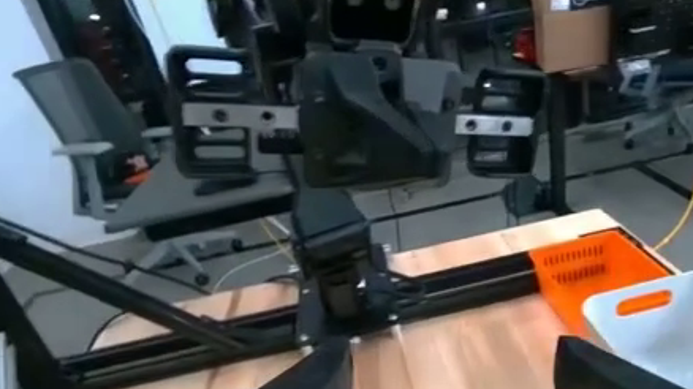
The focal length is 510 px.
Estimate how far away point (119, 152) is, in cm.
254.0
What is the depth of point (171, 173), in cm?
116.3
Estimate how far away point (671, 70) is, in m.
3.147
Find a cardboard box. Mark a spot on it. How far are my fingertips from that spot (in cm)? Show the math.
Where the fingertips would meet: pixel (462, 357), depth ≈ 10.9 cm
Cardboard box: pixel (584, 22), depth ≈ 203.5 cm
Forward = object depth − fingertip depth = 203.5 − 10.9 = 192.6 cm
Right of the fingertips ≈ 67.6 cm
Down from the fingertips ≈ -100.8 cm
Total distance = √(forward² + right² + down²) = √(192.6² + 67.6² + (-100.8)²) = 227.7 cm
